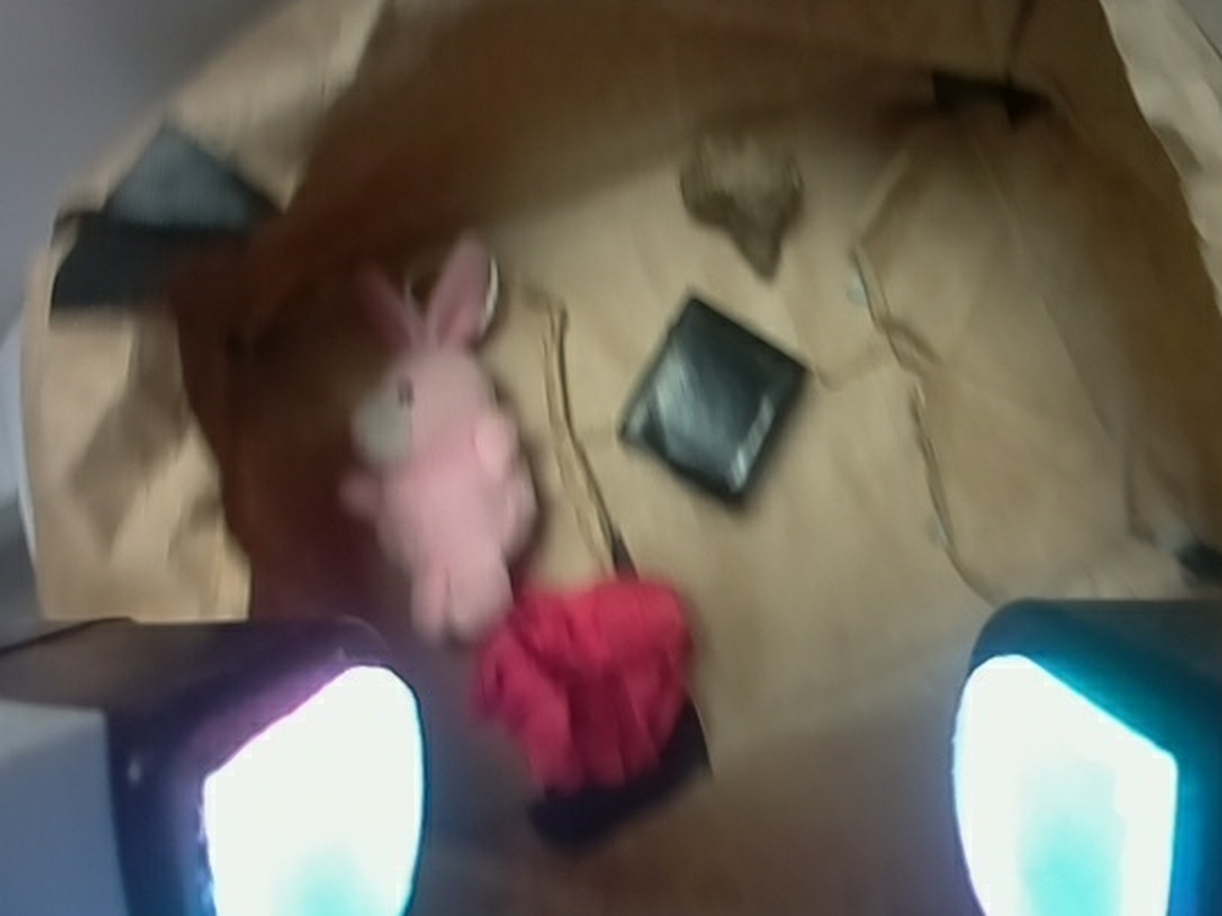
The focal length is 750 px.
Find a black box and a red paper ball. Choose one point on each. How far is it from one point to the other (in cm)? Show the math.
Black box: pixel (712, 399), depth: about 21.0 cm
Red paper ball: pixel (592, 674), depth: about 18.8 cm
Offset across the image: about 7.7 cm
Depth offset = 21.0 - 18.8 = 2.2 cm
Total distance = sqrt(offset across the image^2 + depth offset^2) = sqrt(7.7^2 + 2.2^2) = 8.0 cm
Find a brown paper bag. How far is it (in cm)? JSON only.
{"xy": [1108, 289], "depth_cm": 22.2}
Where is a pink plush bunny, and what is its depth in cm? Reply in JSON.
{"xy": [442, 469], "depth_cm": 19.4}
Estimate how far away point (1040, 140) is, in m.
0.218
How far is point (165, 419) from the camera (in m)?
0.124
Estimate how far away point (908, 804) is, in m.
0.213
